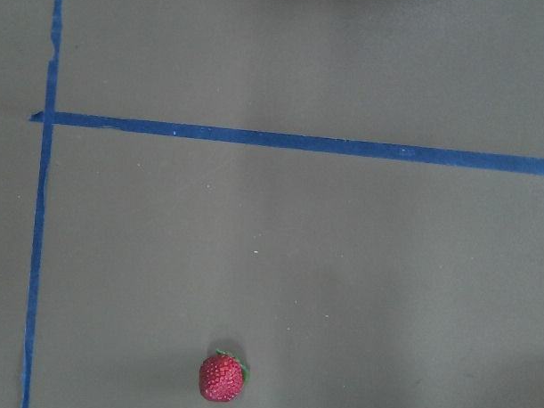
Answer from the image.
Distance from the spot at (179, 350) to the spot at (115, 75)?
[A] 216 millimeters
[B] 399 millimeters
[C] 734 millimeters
[A] 216 millimeters
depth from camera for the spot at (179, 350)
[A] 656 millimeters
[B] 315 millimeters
[B] 315 millimeters
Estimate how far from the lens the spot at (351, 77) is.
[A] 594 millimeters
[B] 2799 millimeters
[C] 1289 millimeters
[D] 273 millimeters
[D] 273 millimeters
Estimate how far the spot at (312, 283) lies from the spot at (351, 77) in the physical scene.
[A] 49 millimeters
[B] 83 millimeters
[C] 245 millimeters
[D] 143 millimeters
[D] 143 millimeters
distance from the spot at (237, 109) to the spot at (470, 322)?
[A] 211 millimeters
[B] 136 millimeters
[A] 211 millimeters
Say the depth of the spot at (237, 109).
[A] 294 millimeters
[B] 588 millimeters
[A] 294 millimeters
